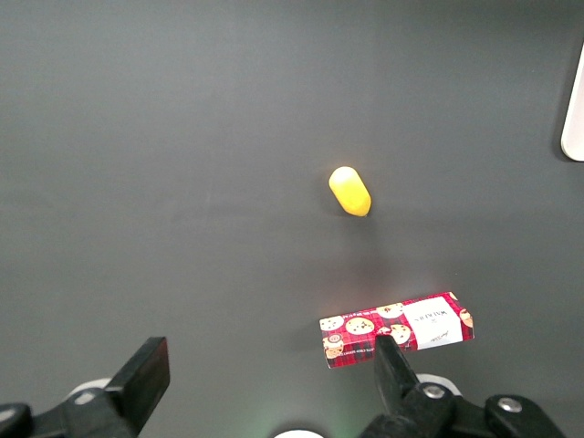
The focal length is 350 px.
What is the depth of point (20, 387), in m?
0.669
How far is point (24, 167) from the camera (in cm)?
57.2
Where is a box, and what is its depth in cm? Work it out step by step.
Location: (431, 321)
Opposite edges: (323, 343), (469, 313)
Size in the image = √((469 - 323)² + (343 - 313)²) = 149 px
True size ≈ 24.0 cm
Depth = focal length · true size / size in the image = 350 · 24.0 / 149 = 56.4 cm
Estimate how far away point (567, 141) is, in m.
0.562
